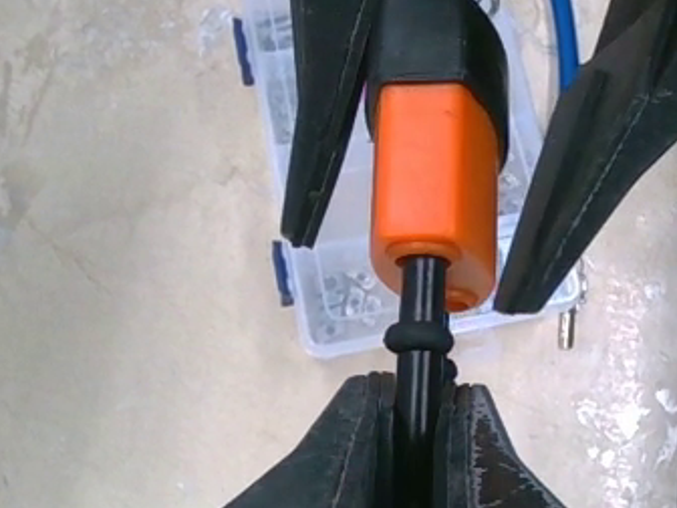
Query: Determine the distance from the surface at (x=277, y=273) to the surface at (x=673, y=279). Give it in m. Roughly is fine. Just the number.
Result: 0.21
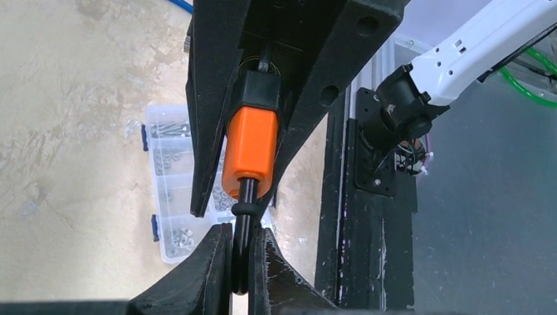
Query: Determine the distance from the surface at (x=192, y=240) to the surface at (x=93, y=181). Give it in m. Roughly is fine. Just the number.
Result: 0.14
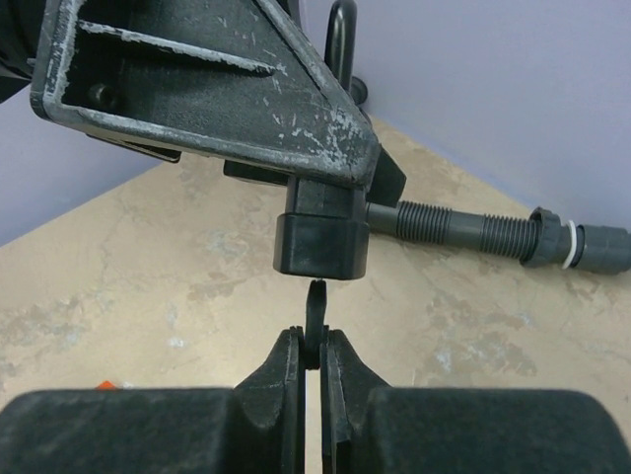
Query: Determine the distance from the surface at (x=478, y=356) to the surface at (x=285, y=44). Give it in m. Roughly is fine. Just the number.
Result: 0.41
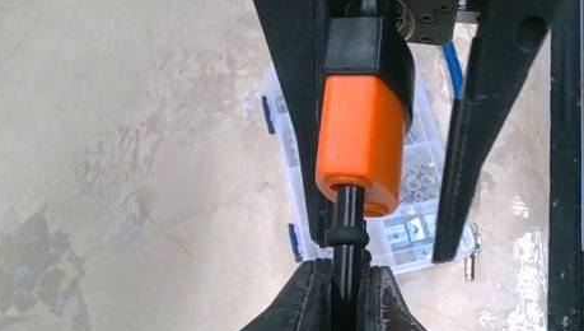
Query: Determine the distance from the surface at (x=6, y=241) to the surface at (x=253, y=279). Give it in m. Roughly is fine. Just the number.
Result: 0.21
